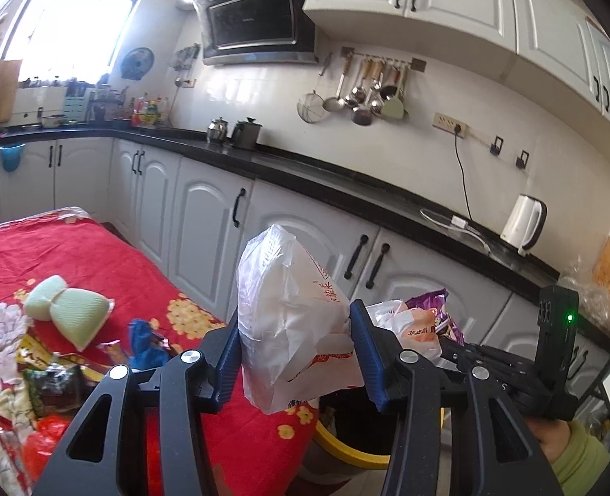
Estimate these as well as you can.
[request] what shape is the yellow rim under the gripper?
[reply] round, like a ring
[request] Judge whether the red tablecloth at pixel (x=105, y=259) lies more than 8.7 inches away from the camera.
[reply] yes
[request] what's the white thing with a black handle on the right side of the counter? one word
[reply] kettle
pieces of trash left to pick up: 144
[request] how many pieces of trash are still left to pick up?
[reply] there are 144 pieces of trash left to pick up.
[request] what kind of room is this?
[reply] a kitchen
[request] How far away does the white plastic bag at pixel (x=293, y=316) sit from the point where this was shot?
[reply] 3.8 inches
